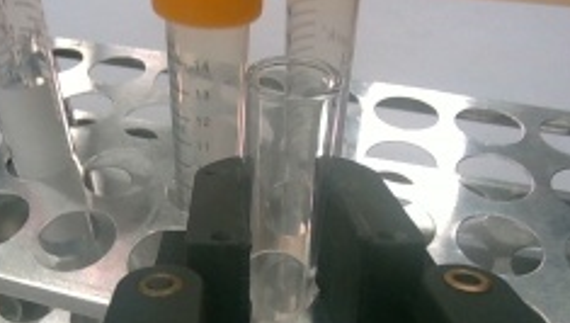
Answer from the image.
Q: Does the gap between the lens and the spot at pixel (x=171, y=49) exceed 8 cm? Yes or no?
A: Yes.
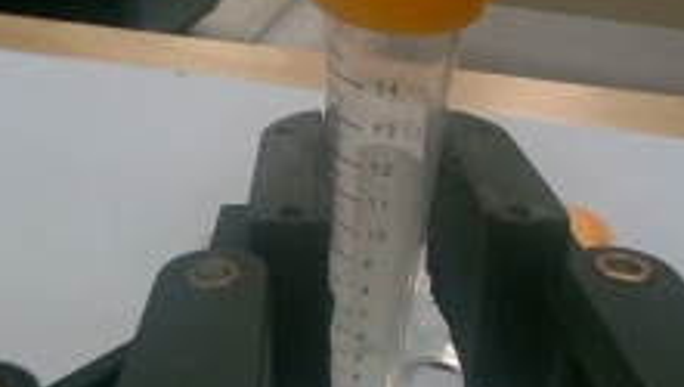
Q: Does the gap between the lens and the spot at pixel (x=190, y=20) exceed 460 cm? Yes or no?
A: No.
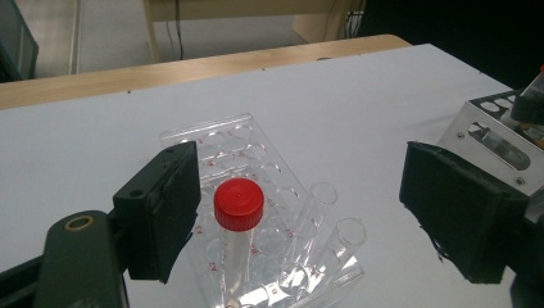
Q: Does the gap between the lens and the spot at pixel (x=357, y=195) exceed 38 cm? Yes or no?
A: No.
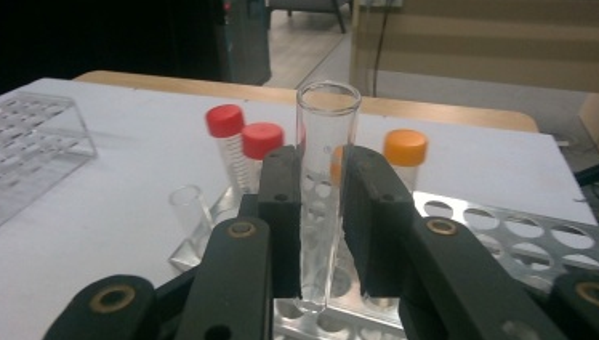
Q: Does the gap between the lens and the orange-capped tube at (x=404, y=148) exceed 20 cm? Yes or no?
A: No.
